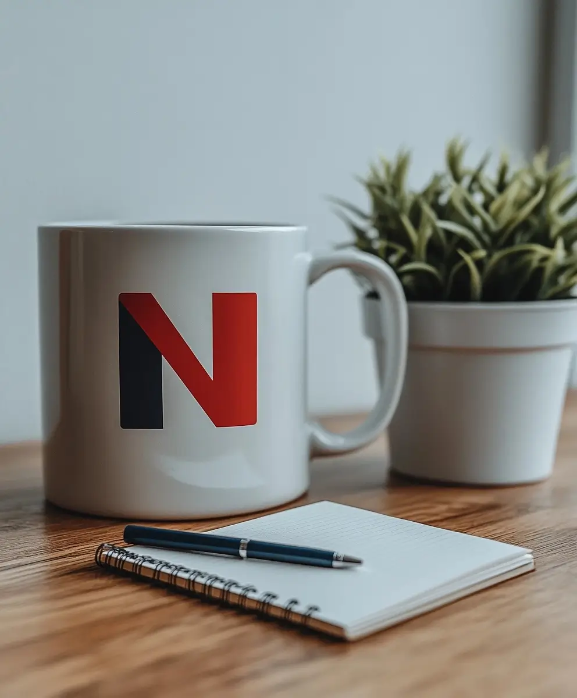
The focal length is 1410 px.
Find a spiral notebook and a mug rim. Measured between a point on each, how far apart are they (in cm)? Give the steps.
Spiral notebook: pixel (333, 592), depth ≈ 39.7 cm
Mug rim: pixel (174, 224), depth ≈ 48.9 cm
Difference across the image ≈ 12.4 cm
Depth difference = 48.9 − 39.7 = 9.2 cm
Total distance = √(difference across the image² + depth difference²) = √(12.4² + 9.2²) = 15.4 cm
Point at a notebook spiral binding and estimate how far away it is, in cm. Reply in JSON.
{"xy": [205, 583], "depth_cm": 40.6}
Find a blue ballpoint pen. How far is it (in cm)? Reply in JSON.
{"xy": [235, 547], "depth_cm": 42.4}
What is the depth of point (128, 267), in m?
0.463
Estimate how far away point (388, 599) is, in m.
0.391
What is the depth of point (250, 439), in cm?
47.8
